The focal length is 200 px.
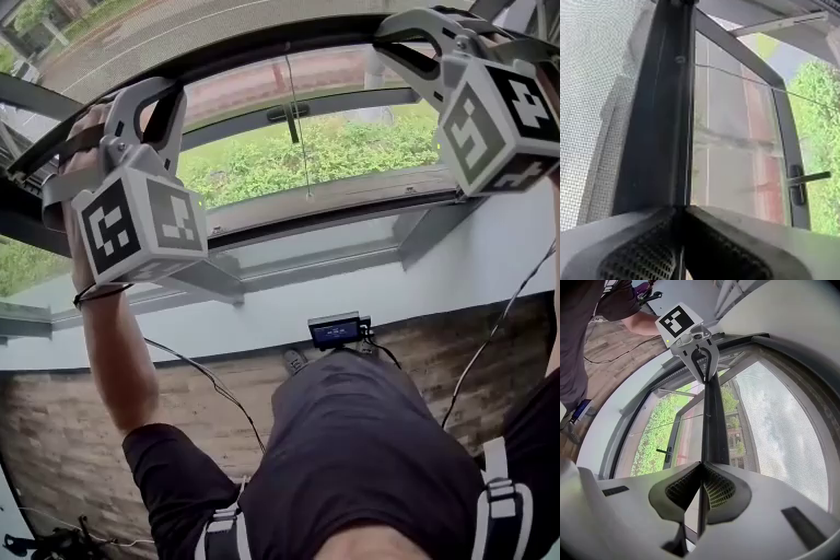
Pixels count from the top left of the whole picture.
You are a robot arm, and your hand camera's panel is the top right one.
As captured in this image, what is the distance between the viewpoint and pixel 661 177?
0.373ft

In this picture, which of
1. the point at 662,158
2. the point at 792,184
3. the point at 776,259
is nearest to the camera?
the point at 776,259

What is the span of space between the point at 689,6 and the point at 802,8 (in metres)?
0.486

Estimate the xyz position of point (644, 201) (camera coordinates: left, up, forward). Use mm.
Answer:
(29, -34, 106)

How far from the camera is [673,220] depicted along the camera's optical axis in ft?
0.340

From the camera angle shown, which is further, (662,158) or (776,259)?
(662,158)

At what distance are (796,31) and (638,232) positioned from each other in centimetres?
68.5

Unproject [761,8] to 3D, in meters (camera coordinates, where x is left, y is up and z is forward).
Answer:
(-0.181, 0.359, 0.485)

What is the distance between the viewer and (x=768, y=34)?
56.9cm

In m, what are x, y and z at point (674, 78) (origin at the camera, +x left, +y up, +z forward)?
(0.017, 0.041, 0.130)

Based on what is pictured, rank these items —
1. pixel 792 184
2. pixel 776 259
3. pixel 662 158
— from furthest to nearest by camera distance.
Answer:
pixel 792 184 > pixel 662 158 > pixel 776 259

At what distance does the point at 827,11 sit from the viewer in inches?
17.91

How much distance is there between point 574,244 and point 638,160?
0.184 feet

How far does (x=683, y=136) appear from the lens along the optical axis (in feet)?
0.407

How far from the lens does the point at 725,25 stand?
549 mm

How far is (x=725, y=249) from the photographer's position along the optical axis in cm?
8.2

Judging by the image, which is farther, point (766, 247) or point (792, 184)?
point (792, 184)

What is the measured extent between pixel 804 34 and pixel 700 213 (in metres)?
0.675

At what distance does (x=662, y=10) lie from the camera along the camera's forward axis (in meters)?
0.140

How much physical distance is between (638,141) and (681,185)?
0.035 meters

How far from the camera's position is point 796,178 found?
1.905 ft

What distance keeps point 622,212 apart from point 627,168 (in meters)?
0.024
